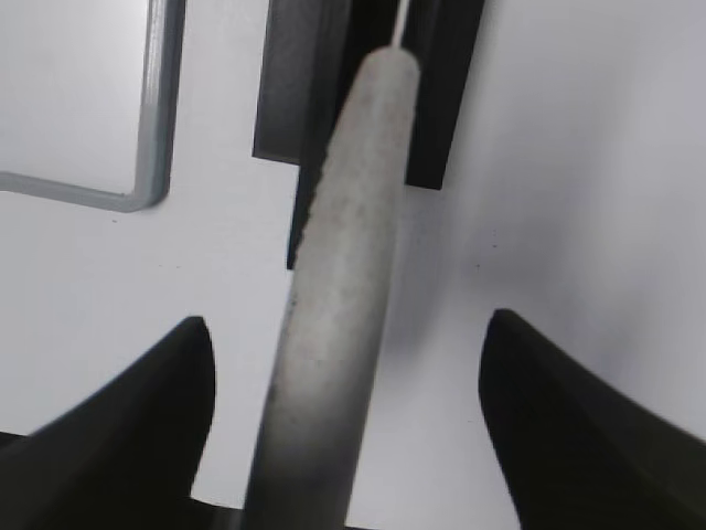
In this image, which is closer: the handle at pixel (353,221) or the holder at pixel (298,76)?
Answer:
handle
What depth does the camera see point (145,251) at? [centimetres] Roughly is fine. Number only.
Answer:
24
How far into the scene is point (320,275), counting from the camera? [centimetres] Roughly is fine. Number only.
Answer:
9
